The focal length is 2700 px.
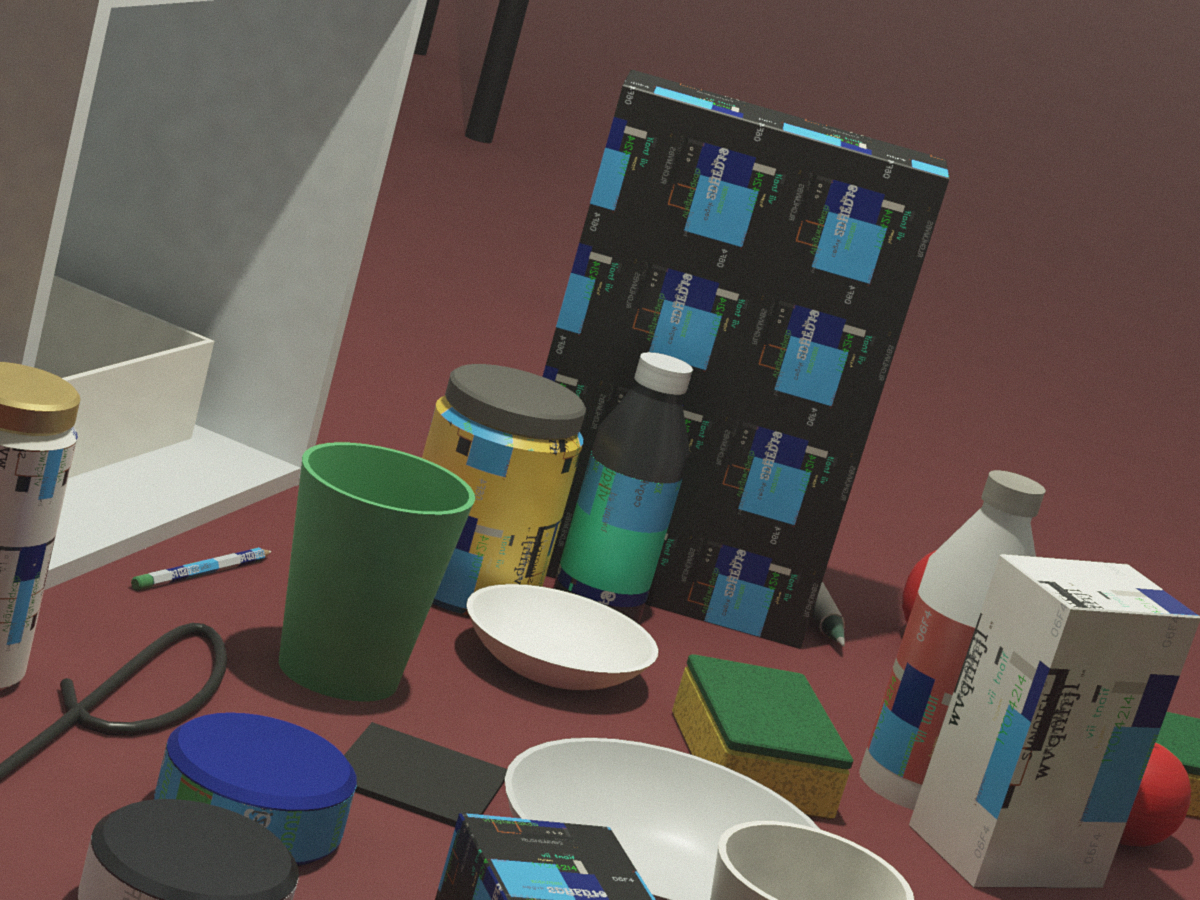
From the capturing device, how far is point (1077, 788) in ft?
4.404

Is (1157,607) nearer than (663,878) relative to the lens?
No

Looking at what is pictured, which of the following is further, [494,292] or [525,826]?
[494,292]

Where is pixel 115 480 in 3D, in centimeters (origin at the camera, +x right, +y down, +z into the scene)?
(-27.1, 1.7, 151.4)

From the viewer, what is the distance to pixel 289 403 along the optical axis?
1609 millimetres

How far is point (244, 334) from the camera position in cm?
161.2

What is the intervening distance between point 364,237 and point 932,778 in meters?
0.469

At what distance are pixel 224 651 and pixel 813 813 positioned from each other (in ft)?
1.007

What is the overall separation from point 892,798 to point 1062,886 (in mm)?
101

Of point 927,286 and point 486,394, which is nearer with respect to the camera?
point 486,394

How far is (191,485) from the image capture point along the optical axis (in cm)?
153.9

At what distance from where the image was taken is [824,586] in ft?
5.431

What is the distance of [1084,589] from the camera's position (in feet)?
4.343

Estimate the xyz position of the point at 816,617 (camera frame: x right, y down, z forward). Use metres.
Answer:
(0.130, 0.100, 1.622)

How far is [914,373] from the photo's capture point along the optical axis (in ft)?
7.439

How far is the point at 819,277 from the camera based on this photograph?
1520mm

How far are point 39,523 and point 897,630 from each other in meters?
0.624
